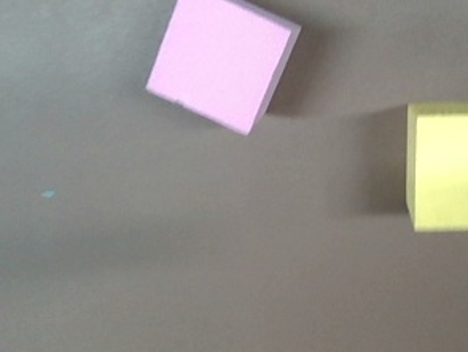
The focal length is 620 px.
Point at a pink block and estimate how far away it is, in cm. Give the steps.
Position in the image: (225, 50)
Edges: (166, 32), (276, 82)
Size in pixels = √((276 − 166)² + (82 − 32)²) = 121 px
Physical size ≈ 6.2 cm
Depth = focal length × physical size ÷ size in pixels = 620 × 6.2 ÷ 121 = 31.8 cm
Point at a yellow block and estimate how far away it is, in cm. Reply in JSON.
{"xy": [467, 145], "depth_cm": 33.1}
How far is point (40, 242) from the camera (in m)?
0.42
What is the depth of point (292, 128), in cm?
39.5
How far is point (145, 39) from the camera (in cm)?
38.3
